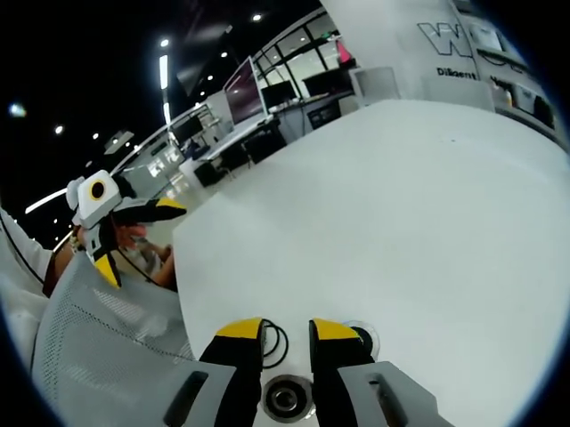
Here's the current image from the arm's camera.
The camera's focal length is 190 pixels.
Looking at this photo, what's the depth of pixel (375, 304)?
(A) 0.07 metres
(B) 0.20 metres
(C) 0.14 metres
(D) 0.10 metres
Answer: C
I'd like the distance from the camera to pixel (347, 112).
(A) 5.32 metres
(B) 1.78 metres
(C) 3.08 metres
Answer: B
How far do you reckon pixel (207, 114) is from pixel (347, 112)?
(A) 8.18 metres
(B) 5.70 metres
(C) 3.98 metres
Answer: C
